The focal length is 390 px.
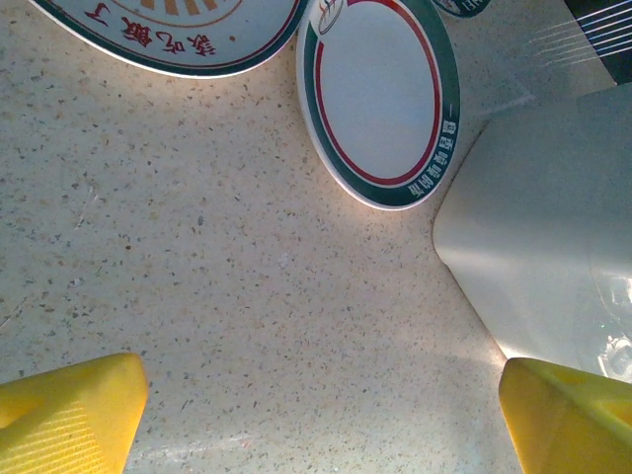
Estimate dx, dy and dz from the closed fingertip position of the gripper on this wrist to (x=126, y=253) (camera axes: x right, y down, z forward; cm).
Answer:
(-9.8, -2.6, 10.3)

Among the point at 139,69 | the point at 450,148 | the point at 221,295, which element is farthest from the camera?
the point at 450,148

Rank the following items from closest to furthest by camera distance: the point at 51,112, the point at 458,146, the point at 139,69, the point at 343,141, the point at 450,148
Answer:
the point at 51,112 < the point at 139,69 < the point at 343,141 < the point at 450,148 < the point at 458,146

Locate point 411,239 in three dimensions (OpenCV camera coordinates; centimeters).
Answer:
(8.4, 0.3, 34.1)

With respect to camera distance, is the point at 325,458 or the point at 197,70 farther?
the point at 325,458

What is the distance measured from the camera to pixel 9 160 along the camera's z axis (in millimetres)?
165

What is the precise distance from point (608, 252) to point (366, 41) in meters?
0.220

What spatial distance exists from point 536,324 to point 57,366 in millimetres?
364

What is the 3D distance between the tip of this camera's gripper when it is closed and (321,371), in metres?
0.201

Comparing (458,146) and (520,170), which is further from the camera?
(458,146)

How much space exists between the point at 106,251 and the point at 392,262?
8.60 inches

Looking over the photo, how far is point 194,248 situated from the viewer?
8.57 inches

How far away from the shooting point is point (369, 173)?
11.56 inches

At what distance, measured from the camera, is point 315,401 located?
28.1 cm

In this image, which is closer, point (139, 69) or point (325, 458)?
point (139, 69)

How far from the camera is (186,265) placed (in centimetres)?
21.5

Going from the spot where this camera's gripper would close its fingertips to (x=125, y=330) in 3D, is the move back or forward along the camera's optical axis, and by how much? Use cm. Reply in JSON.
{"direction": "forward", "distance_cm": 10.5}

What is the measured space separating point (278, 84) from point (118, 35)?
0.098 meters

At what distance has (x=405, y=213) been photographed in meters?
0.334

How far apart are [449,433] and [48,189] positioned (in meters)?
0.413

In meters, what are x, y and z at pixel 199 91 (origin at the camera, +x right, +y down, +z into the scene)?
(-0.065, -0.082, 0.216)

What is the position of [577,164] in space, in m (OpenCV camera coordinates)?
(0.192, -0.053, 0.280)

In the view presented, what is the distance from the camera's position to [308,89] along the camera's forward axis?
24.3cm

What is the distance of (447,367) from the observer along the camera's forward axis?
389mm

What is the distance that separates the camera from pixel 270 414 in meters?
0.257

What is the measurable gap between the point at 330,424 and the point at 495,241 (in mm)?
192

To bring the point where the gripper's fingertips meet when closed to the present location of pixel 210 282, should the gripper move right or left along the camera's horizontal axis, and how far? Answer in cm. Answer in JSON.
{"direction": "left", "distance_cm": 6.3}
